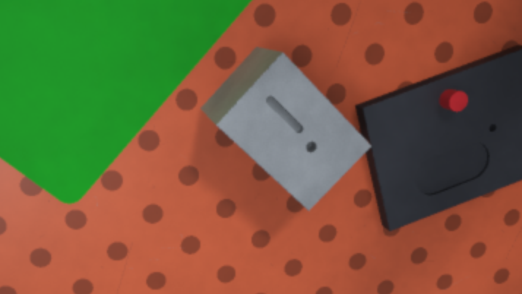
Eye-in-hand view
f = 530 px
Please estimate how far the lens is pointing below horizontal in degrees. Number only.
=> 70
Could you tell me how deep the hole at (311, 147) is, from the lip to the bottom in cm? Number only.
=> 1
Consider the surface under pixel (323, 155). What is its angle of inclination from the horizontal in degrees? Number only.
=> 1
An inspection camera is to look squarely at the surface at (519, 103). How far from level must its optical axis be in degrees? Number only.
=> 90
